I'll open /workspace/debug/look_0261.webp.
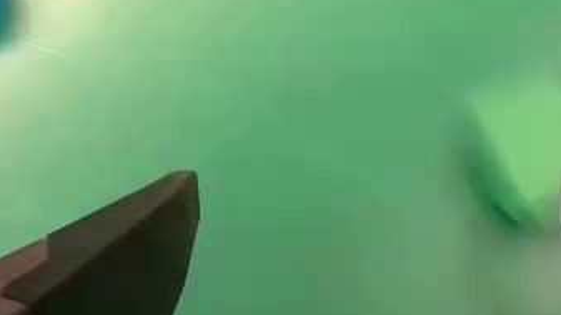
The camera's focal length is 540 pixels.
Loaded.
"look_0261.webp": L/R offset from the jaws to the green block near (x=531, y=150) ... 4.3 centimetres to the right
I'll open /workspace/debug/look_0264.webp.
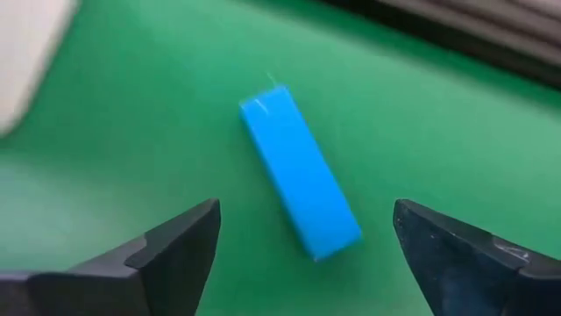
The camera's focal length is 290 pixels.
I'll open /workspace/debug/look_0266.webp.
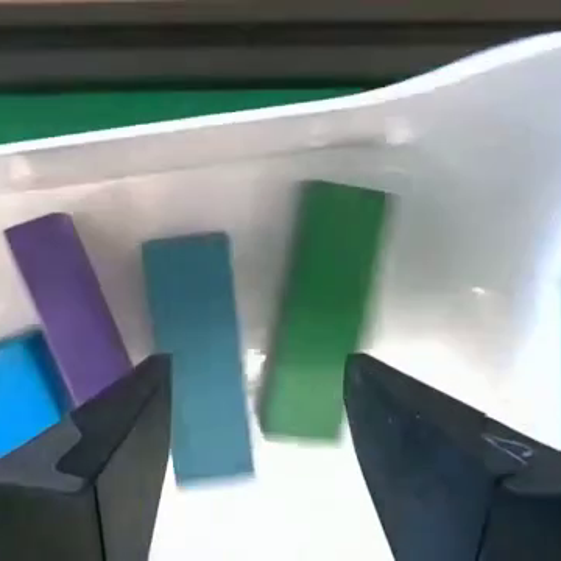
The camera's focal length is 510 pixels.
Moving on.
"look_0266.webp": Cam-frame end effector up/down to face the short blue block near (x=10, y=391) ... down
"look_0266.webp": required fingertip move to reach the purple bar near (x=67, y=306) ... 4.9 centimetres to the left; 0.5 centimetres up; 2.6 centimetres forward
